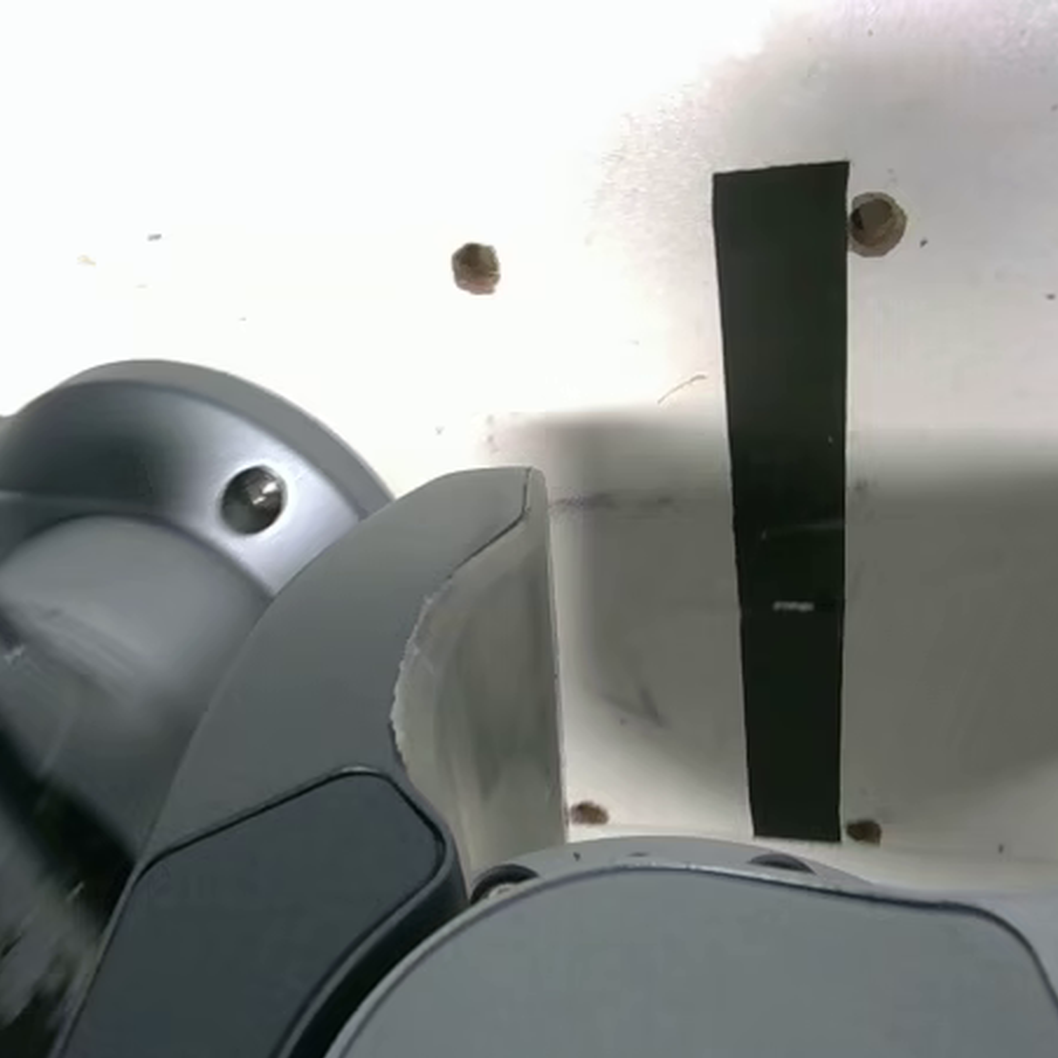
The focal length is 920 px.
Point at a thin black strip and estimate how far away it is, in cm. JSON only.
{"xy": [775, 216], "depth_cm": 14.0}
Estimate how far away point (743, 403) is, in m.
0.158
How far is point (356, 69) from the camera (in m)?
0.142
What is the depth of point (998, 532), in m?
0.160
